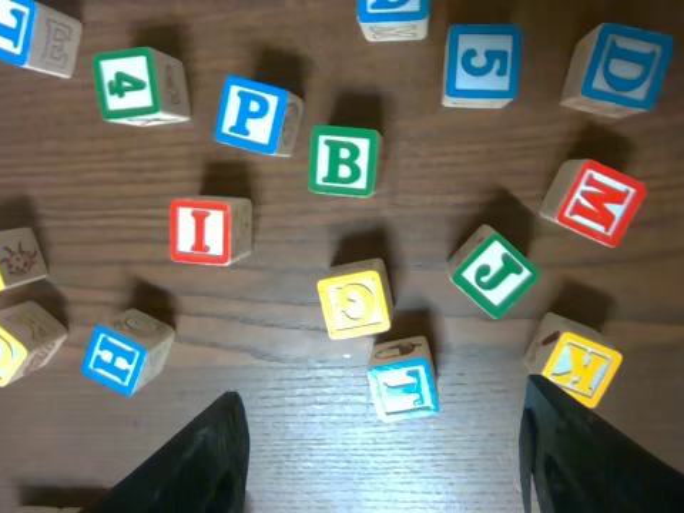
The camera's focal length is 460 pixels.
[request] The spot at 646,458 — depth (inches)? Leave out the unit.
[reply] 2.3
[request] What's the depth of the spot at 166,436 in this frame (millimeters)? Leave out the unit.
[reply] 287
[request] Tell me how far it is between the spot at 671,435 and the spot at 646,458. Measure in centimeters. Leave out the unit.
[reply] 23.3
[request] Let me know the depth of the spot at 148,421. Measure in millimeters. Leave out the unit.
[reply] 286
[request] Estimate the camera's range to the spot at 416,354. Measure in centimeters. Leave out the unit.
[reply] 22.4
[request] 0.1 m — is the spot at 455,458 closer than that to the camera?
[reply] no
